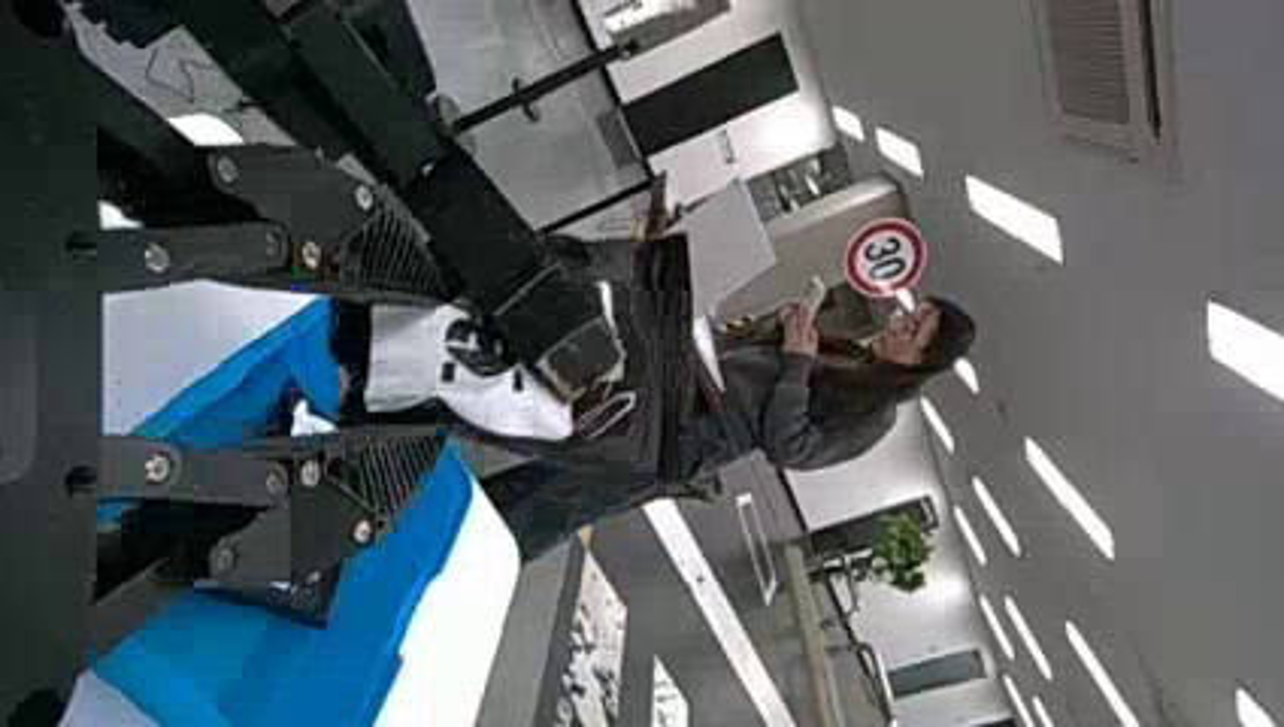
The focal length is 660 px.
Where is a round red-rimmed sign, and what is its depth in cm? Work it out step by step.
Location: (885, 258)
Endpoints: (846, 258), (925, 258)
Span in pixels = 925 − 846 = 79 px
Actual span ≈ 43.1 cm
Distance = focal length × actual span / span in pixels = 660 × 43.1 / 79 = 360.1 cm
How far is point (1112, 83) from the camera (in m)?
2.57
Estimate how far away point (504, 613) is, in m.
0.77
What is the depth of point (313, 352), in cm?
58.4
